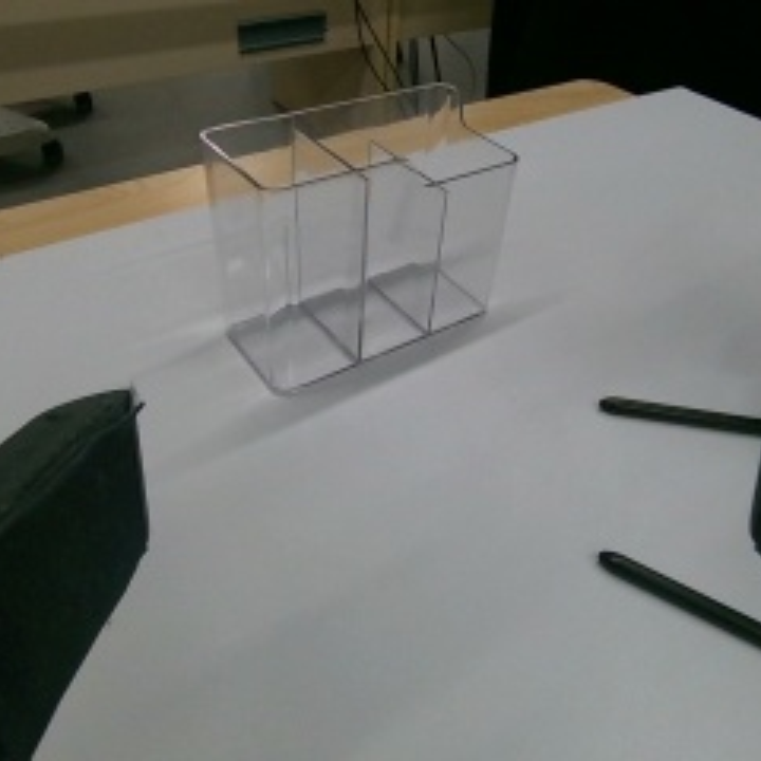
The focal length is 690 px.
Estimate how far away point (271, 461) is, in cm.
28.1
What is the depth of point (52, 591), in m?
0.07
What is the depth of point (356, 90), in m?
1.79
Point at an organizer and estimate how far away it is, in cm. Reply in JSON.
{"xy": [359, 188], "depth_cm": 26.3}
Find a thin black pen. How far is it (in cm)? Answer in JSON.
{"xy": [734, 623], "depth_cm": 23.1}
